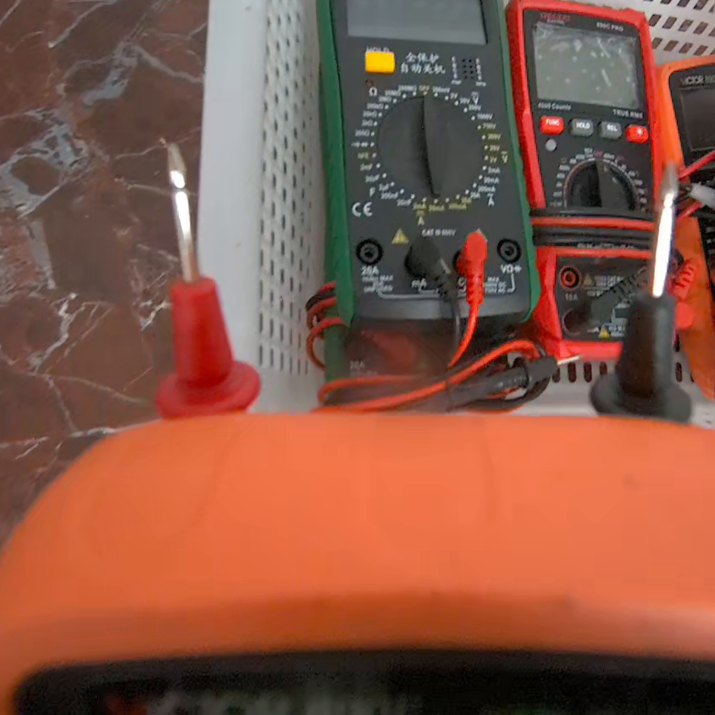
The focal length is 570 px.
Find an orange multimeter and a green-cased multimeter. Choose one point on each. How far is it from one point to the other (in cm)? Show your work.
Orange multimeter: at (541, 619), depth ≈ 4.3 cm
Green-cased multimeter: at (423, 160), depth ≈ 23.0 cm
Gap in the image plane ≈ 7.5 cm
Depth gap = 23.0 − 4.3 = 18.7 cm
Total distance = √(gap in the image plane² + depth gap²) = √(7.5² + 18.7²) = 20.1 cm
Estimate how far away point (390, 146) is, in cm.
22.9
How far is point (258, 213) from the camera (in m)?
0.188
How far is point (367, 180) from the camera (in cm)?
22.3
